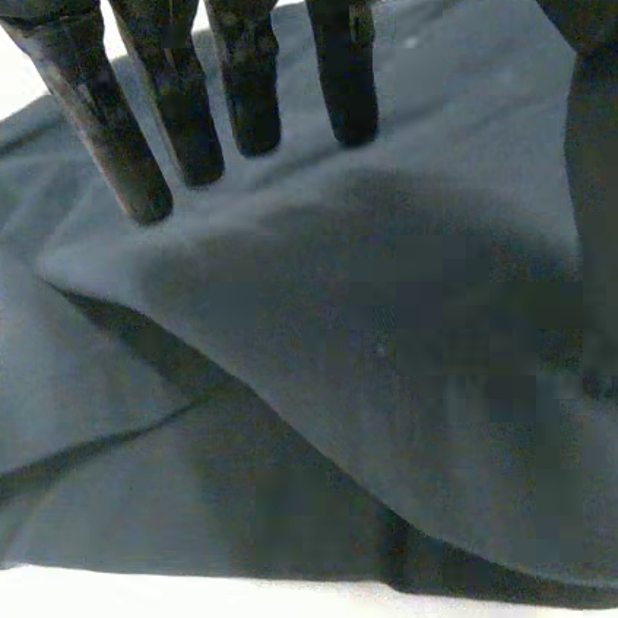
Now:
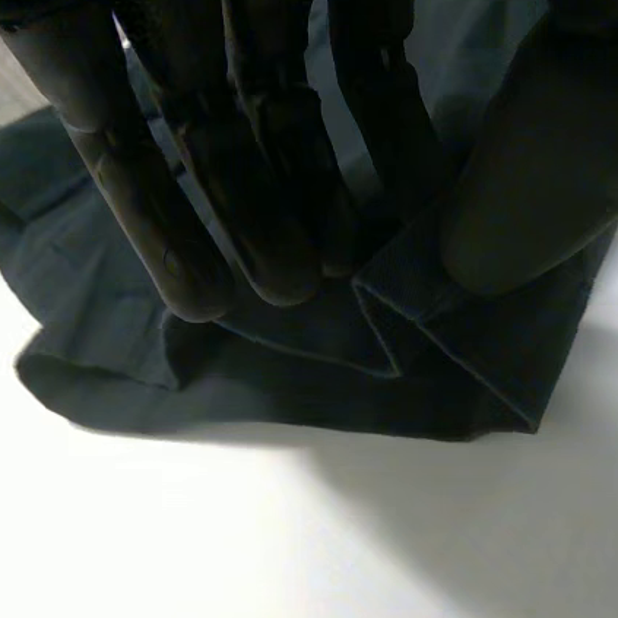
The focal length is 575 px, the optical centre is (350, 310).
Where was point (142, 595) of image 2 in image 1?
out of view
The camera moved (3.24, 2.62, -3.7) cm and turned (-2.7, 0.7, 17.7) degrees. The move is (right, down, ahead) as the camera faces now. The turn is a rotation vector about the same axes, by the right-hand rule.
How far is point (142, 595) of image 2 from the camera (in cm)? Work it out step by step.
Same point in image 1: out of view, so can't triangulate
Depth by eye ~ 17.9 cm
